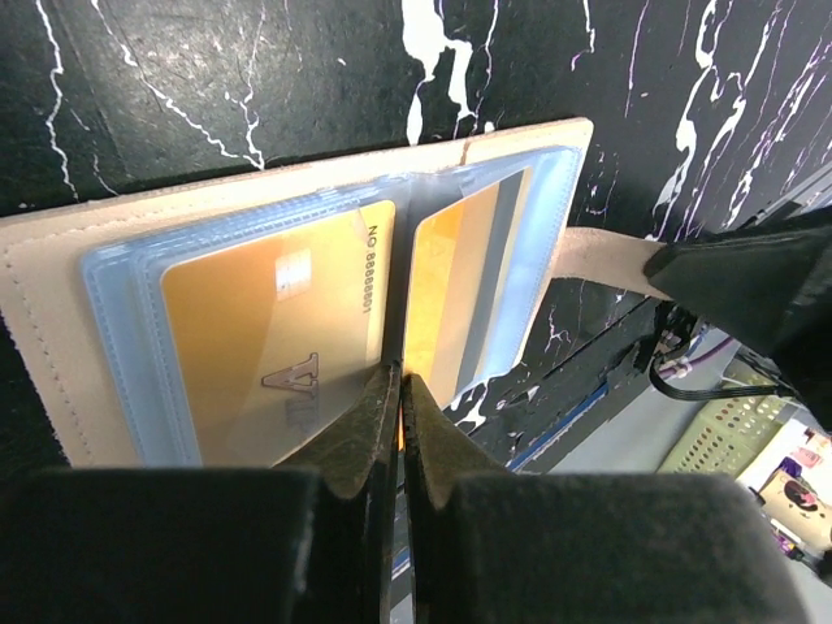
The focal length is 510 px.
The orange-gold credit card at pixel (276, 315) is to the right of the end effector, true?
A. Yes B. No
B
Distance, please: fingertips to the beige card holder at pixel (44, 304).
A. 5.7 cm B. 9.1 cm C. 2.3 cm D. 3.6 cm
B
